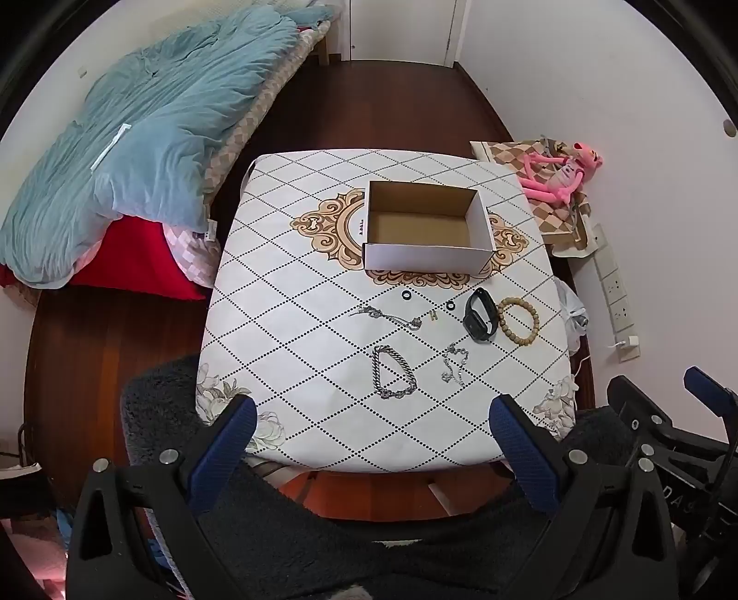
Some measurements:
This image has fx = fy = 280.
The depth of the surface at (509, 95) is 1050 millimeters.
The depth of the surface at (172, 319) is 851 millimeters.
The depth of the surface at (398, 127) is 1247 millimeters.
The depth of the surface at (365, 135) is 1207 millimeters.
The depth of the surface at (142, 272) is 559 millimeters.
